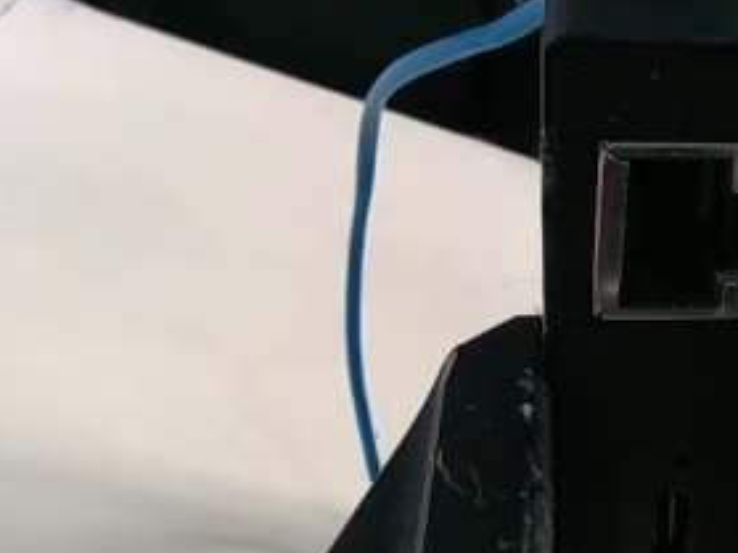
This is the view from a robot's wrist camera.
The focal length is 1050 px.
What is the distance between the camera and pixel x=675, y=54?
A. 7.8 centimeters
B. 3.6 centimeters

A

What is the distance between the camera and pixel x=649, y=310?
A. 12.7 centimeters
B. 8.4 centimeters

B

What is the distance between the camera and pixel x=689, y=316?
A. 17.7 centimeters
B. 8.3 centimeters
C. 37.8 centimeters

B

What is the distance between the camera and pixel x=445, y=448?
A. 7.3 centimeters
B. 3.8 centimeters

A

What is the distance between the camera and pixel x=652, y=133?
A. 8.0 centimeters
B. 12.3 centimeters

A

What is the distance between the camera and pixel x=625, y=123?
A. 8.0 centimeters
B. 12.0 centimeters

A

